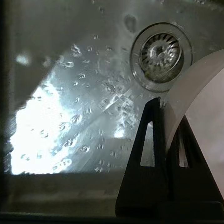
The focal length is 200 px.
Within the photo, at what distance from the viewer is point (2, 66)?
294 mm

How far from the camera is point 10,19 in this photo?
11.39 inches

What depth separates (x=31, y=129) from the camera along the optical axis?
0.34 metres

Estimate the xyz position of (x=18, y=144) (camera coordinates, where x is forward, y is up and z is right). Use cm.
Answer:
(33.9, -5.1, -14.5)

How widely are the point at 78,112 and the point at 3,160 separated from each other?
13.4 cm

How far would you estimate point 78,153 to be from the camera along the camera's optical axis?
0.37 m

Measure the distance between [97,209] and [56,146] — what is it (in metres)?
0.14

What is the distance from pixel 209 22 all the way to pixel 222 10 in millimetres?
36

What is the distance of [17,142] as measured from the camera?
13.31 inches

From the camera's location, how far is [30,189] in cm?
36.5

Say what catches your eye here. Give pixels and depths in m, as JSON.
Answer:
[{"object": "drain strainer", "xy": [161, 56], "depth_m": 0.348}]

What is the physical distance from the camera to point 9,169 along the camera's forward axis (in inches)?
13.61

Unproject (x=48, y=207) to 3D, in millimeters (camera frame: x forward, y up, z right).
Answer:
(375, -170, -112)

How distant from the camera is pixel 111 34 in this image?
32.3 centimetres

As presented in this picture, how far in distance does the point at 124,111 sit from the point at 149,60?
98 mm
